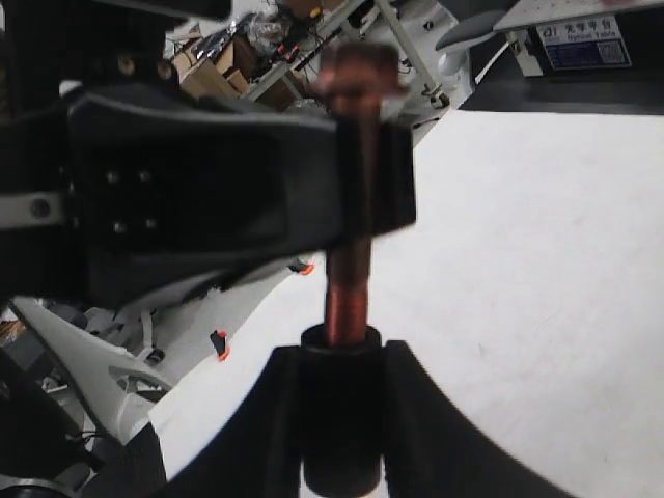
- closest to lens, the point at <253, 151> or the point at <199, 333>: point at <253, 151>
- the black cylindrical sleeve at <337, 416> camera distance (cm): 10
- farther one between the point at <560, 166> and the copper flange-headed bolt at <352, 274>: point at <560, 166>
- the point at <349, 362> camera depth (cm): 10
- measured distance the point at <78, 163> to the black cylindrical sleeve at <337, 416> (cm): 9
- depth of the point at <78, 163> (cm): 13
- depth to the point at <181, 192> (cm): 12
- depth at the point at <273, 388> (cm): 9
